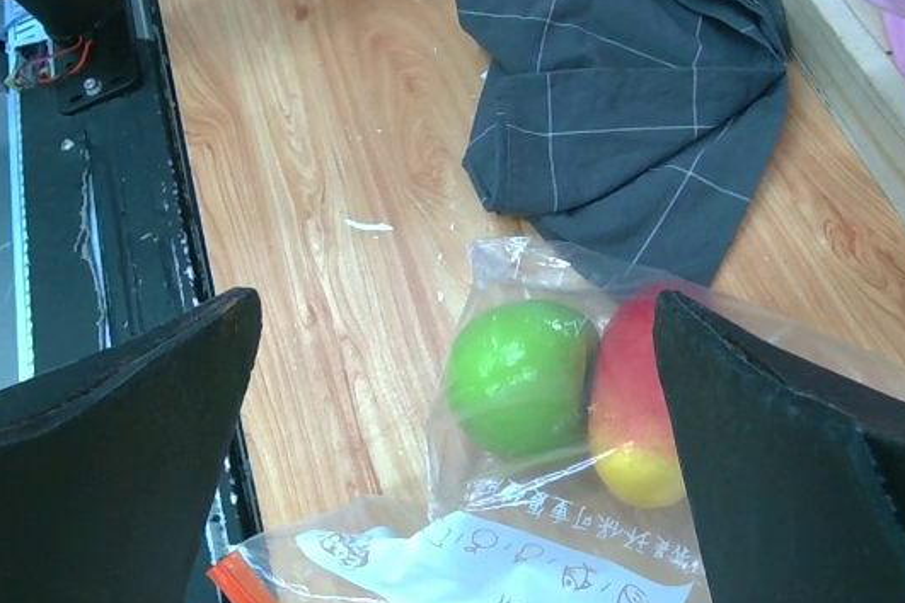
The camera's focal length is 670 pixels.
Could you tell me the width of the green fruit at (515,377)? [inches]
2.5 inches

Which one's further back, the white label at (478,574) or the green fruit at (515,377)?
the green fruit

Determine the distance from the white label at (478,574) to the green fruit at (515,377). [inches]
3.6 inches

